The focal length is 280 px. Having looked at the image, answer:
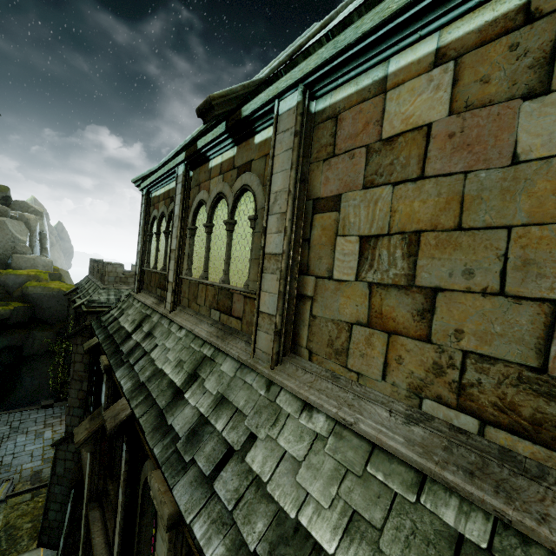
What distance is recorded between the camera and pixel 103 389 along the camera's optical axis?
23.8ft

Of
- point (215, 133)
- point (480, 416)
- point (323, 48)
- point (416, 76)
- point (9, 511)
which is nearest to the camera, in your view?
point (480, 416)

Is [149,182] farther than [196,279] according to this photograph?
Yes

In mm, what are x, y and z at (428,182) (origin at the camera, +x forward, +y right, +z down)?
(2529, 1371, -873)

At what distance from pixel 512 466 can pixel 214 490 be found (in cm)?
278

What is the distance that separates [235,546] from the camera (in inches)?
99.5

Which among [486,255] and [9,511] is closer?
[486,255]

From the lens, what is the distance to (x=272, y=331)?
391 centimetres

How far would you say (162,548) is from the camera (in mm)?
3299

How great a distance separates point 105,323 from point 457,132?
35.9 feet

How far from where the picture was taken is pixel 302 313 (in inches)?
145

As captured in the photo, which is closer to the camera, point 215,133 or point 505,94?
point 505,94

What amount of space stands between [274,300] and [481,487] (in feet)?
8.89

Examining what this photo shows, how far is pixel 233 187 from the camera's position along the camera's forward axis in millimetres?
5352

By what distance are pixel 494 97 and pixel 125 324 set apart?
9.49 m

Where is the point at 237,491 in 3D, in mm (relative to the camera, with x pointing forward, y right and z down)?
(2896, -421, 2222)

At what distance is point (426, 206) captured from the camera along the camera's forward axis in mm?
2533

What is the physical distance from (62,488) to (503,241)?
15.9 meters

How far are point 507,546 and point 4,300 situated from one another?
4059 centimetres

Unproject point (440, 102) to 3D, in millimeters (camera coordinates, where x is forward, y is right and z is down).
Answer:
(2496, 1455, -1572)

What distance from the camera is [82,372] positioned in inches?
424

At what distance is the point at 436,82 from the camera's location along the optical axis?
253 centimetres

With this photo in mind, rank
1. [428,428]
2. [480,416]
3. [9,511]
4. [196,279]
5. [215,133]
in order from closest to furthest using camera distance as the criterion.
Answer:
[480,416] < [428,428] < [215,133] < [196,279] < [9,511]
